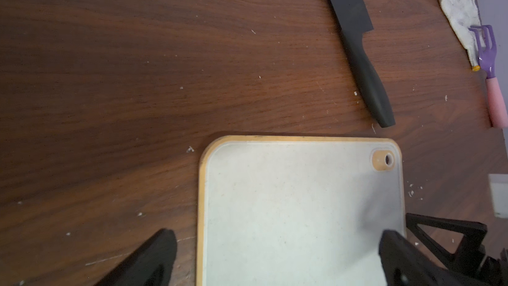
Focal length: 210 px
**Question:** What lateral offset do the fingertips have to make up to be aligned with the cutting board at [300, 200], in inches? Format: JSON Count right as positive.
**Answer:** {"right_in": 0.9}

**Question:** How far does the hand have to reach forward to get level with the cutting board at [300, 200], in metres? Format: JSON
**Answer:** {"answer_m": 0.083}

